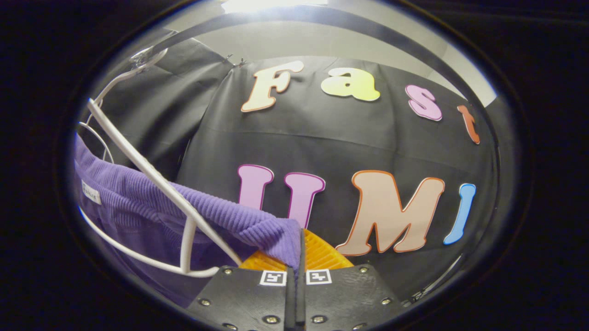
Q1. Using depth, how far is point [400, 175] from point [328, 141]? [cm]
A1. Somewhere around 25.8 centimeters.

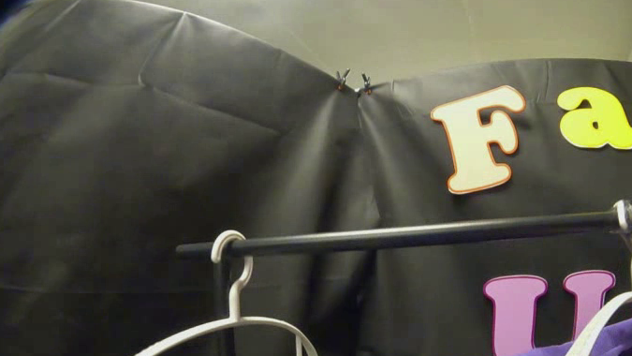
Q2. Using depth, how far is point [575, 88] from point [134, 253]? [cm]
A2. Somewhere around 108.3 centimeters.

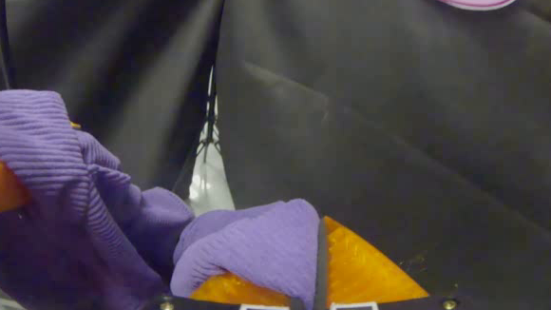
Q3. Using depth, how far is point [489, 156] from point [470, 3]? [cm]
A3. Somewhere around 31.9 centimeters.

